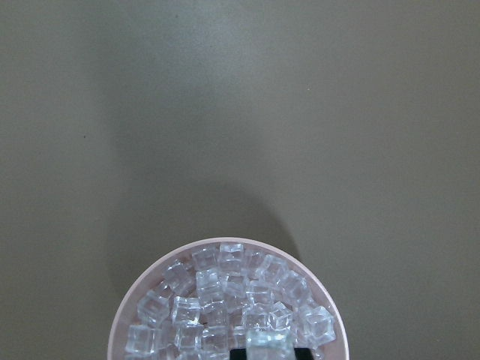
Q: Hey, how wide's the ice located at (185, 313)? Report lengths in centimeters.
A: 2.6
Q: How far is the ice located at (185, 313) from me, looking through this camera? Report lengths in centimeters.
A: 33.1
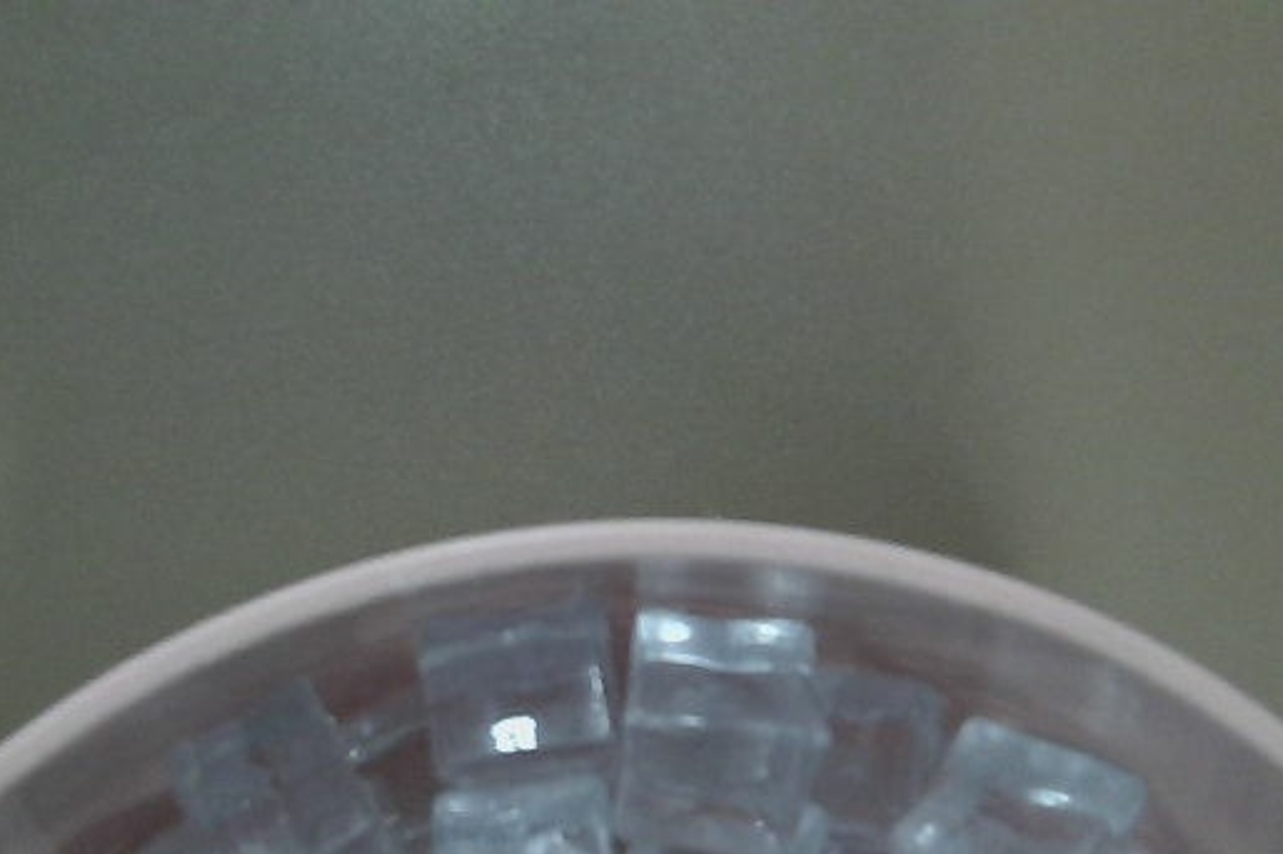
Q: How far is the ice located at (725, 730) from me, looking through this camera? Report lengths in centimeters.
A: 13.6
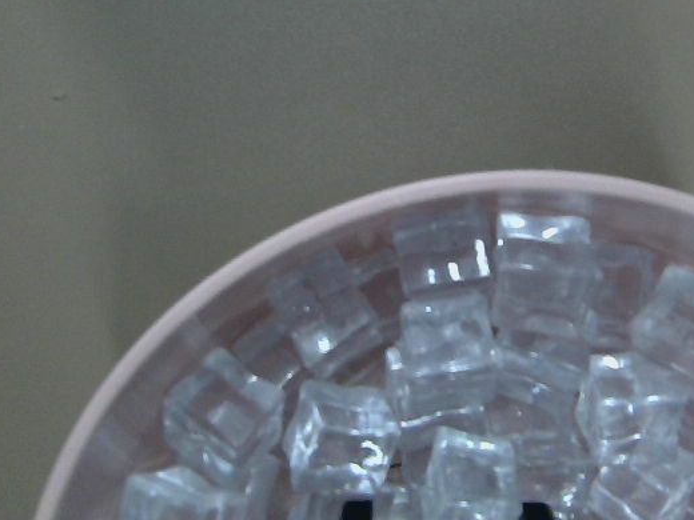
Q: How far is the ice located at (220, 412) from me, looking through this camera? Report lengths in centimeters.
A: 15.4
